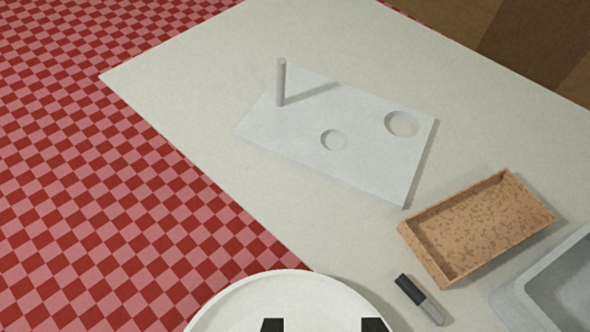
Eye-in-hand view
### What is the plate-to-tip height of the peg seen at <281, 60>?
5.8 cm

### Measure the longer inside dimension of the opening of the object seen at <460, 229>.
12.3 cm

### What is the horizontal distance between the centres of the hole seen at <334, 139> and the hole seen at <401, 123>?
7.7 cm

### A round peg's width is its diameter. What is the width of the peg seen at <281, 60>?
1.0 cm

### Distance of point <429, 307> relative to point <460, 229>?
8.4 cm

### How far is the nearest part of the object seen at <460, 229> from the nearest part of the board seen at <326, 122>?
1.2 cm

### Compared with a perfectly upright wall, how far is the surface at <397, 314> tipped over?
90°

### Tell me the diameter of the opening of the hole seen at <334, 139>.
2.9 cm

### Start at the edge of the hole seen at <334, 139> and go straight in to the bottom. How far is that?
0.6 cm

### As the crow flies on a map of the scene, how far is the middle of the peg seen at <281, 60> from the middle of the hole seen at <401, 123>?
13.1 cm

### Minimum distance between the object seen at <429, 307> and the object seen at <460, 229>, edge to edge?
1.6 cm

